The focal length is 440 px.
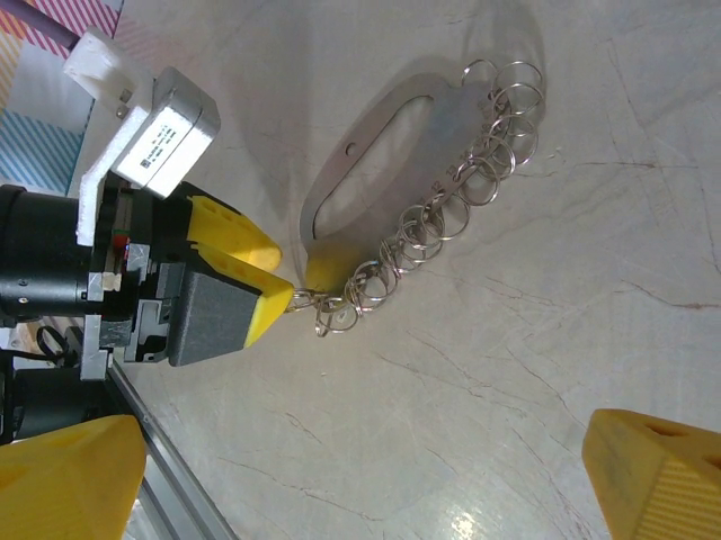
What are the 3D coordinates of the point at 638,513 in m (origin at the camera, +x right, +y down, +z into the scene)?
(0.050, 0.043, 0.077)

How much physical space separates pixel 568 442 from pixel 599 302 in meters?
0.056

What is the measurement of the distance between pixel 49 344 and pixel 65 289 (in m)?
0.397

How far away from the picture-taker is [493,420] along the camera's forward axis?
190mm

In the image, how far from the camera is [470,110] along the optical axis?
21.6 cm

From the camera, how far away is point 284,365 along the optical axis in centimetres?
27.6

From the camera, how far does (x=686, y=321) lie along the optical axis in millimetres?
152

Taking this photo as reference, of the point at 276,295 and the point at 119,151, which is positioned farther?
the point at 276,295

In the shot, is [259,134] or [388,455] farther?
[259,134]

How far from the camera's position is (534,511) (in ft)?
0.572

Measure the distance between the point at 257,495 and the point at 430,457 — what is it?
130 mm

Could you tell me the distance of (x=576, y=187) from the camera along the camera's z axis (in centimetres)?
18.1

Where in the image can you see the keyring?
(451, 118)

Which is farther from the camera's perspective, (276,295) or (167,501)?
(167,501)

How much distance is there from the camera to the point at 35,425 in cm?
37.9

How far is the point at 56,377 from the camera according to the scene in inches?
15.84

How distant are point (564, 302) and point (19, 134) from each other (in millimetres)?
682

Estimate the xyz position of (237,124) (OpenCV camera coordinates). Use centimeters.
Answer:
(-9.3, -11.6, 34.8)
